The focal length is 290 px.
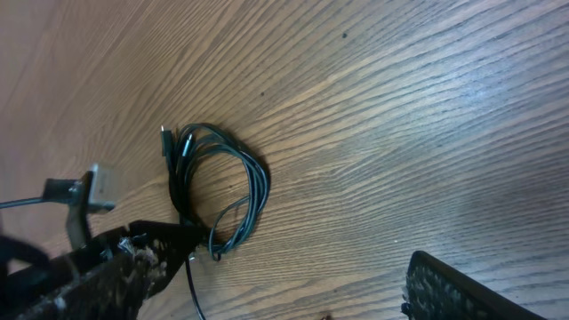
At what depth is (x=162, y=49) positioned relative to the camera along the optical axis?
1.176 ft

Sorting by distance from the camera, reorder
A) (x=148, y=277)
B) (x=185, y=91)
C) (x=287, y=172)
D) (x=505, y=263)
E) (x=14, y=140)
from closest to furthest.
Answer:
(x=148, y=277) → (x=505, y=263) → (x=287, y=172) → (x=185, y=91) → (x=14, y=140)

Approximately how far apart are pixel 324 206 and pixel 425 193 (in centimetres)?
8.3

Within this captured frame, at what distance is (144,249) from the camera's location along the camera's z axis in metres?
0.254

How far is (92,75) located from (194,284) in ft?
1.218

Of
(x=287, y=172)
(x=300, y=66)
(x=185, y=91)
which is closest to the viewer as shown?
(x=300, y=66)

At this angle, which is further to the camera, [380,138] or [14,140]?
[14,140]

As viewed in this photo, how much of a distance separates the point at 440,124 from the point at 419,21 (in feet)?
0.239

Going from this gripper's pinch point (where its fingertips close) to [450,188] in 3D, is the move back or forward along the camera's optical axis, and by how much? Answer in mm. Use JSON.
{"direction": "forward", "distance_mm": 105}

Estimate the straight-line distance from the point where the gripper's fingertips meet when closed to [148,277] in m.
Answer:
0.043

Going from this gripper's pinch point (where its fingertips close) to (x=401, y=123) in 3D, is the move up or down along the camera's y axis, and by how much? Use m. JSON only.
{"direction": "up", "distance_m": 0.061}

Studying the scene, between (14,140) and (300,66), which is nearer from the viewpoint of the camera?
(300,66)

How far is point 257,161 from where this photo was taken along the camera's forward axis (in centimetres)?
28.9

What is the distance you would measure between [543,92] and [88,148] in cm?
60.0

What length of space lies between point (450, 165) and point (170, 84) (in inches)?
12.44

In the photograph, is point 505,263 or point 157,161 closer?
point 505,263

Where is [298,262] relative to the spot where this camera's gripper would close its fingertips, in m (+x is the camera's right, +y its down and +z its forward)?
(0.016, 0.066, 0.185)

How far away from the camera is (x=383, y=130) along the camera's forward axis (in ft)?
0.722

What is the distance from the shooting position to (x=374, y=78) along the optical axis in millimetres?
219

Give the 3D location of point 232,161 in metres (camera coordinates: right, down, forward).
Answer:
(-0.053, 0.003, 0.312)

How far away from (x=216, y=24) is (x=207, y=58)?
0.119 feet

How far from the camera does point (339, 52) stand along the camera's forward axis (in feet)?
0.762

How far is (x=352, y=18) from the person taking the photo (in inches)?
8.79

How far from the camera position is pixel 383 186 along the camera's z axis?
225 millimetres

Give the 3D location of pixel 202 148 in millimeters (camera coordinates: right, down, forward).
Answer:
(-93, -12, 336)

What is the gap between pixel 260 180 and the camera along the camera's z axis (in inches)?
11.31

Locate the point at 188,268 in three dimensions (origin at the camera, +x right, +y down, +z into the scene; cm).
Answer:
(-12.3, 14.5, 38.0)
